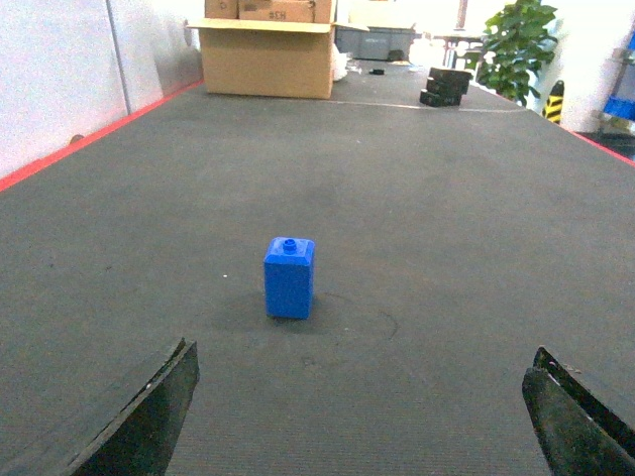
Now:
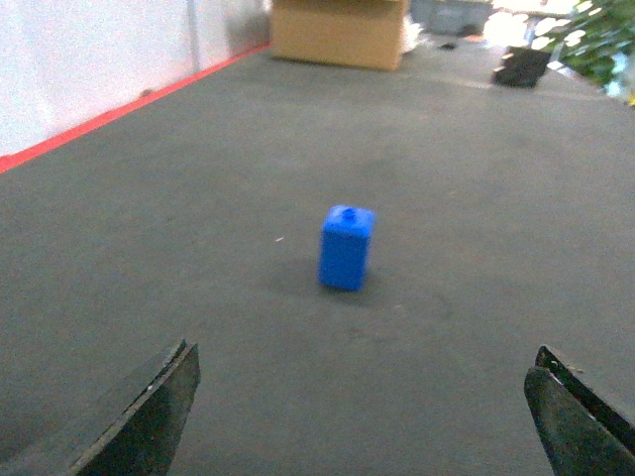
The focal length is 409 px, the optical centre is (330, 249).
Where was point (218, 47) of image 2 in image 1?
[150, 87]
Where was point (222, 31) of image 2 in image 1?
[153, 71]
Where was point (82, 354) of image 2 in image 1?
[18, 422]
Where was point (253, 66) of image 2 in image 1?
[188, 103]
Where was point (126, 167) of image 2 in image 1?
[59, 218]
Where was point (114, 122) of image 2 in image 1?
[43, 171]
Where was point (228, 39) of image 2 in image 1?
[160, 79]
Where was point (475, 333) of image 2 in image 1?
[422, 345]
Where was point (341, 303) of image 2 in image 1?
[291, 332]
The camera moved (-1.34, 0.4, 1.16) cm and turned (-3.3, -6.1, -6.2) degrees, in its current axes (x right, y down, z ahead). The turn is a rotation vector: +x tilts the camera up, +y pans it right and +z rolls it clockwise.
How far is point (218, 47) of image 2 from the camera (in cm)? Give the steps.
In image 1: (150, 87)
Lens distortion: small
Without the rotation = (150, 87) rotated by (3.3, 6.1, 6.2) degrees = (215, 50)
Disparity in x = 215 − 218 = -3 px, too small to triangulate
Depth by eye ≈ 131.8 cm
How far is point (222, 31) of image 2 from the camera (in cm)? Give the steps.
In image 1: (153, 71)
Lens distortion: small
Without the rotation = (153, 71) rotated by (3.3, 6.1, 6.2) degrees = (219, 34)
Disparity in x = 219 − 222 = -3 px, too small to triangulate
Depth by eye ≈ 133.6 cm
